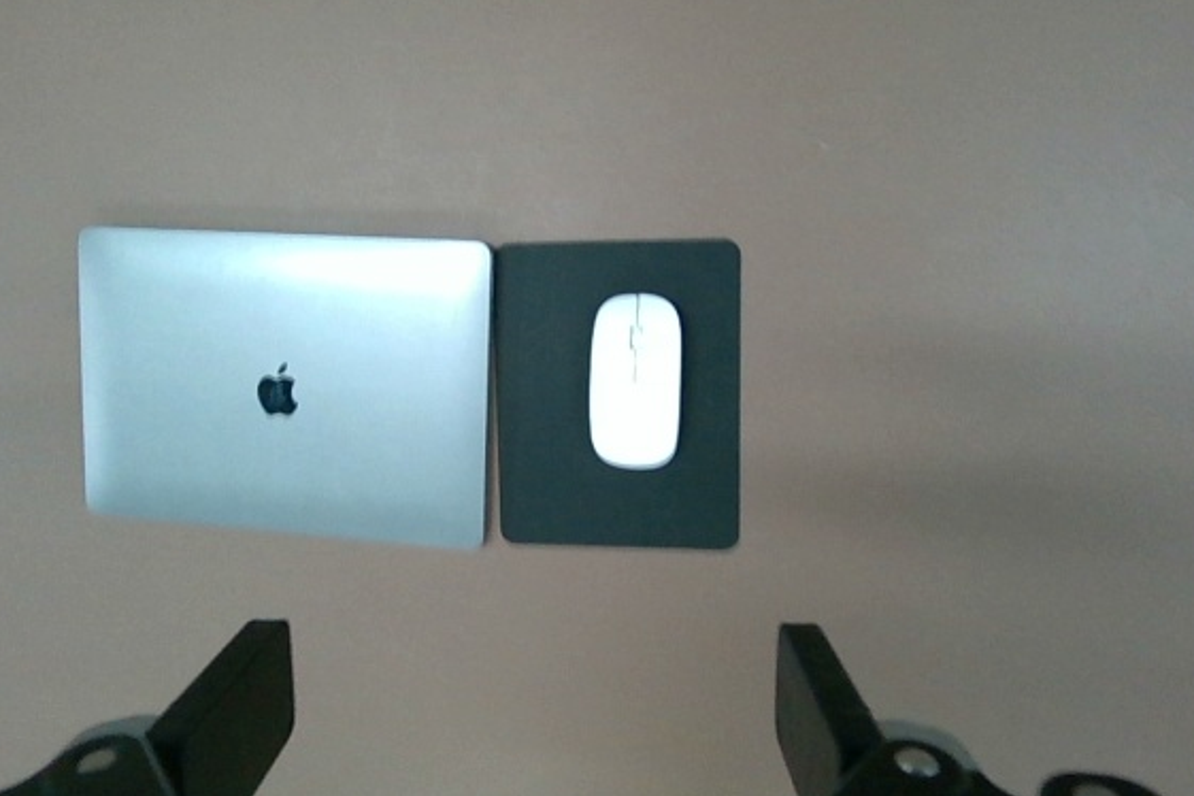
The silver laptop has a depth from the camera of 57cm.
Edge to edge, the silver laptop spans 21cm.
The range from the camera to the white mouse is 53cm.
